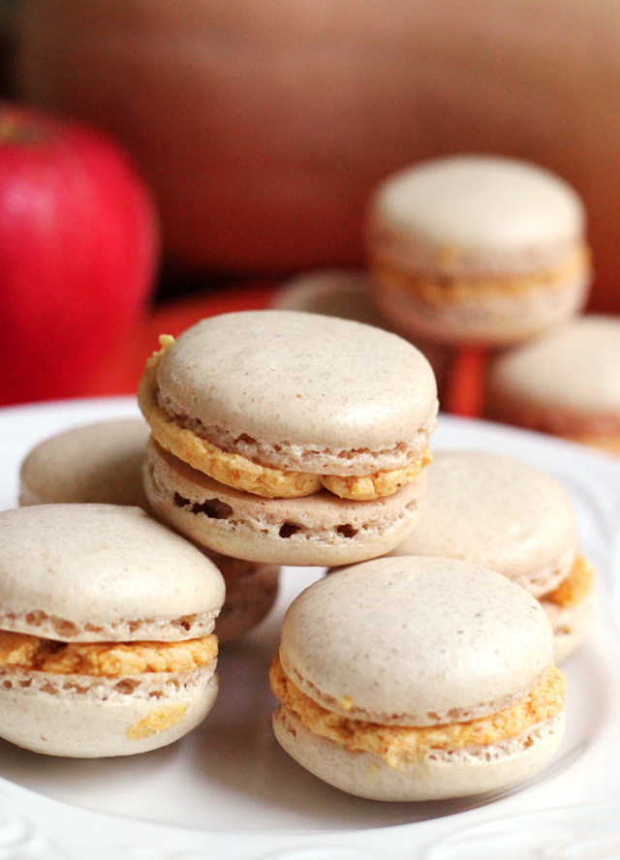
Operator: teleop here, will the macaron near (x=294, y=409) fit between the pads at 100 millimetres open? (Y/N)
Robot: Y
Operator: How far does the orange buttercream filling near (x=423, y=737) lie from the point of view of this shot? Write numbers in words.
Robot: two hundred twenty-four millimetres
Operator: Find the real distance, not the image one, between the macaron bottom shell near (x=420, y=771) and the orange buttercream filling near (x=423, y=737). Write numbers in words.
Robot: five millimetres
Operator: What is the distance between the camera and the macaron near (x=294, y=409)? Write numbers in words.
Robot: two hundred thirty millimetres
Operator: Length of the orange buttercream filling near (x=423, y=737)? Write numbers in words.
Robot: thirty-nine millimetres
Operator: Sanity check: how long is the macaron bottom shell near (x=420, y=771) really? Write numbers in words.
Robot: thirty-eight millimetres
